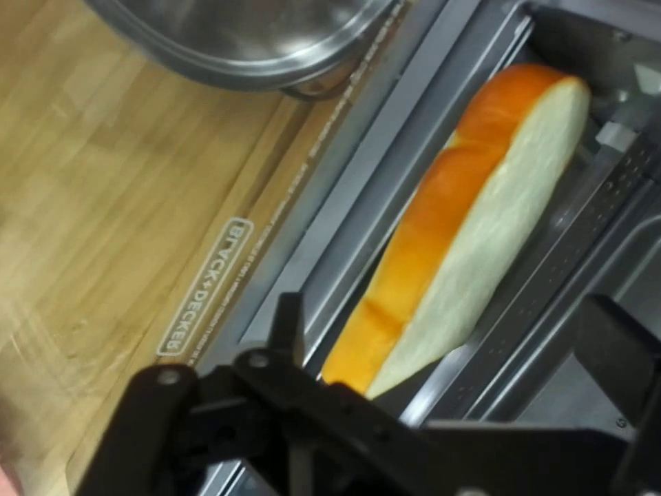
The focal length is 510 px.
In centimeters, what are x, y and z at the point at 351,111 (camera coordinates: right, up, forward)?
(0.7, 4.6, 17.2)

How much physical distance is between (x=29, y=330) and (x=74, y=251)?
1.75 inches

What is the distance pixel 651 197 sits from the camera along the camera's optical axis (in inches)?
12.74

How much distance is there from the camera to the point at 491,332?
0.889 ft

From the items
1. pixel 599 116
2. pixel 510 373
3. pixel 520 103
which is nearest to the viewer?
pixel 520 103

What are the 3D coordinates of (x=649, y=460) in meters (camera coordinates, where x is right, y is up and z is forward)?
(0.048, -0.032, 0.074)

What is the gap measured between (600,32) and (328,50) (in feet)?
0.280

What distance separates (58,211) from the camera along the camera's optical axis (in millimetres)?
209

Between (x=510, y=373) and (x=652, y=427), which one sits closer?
(x=652, y=427)

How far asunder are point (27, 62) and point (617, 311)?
203mm

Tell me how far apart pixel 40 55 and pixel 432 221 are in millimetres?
143

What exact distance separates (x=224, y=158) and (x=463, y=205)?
0.116 metres

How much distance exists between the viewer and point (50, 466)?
0.288 metres

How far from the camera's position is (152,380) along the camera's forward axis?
107 millimetres

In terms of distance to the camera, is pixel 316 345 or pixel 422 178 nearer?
pixel 422 178

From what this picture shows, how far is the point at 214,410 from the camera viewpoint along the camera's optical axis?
0.364 feet

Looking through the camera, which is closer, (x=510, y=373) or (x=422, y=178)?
(x=422, y=178)

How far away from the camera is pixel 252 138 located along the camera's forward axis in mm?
233

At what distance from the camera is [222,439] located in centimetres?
11.5

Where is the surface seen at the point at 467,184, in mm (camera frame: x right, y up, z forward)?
(45, 21, 164)

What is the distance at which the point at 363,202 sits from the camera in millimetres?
190

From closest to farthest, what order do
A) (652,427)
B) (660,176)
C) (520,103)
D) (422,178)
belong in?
(652,427), (520,103), (422,178), (660,176)
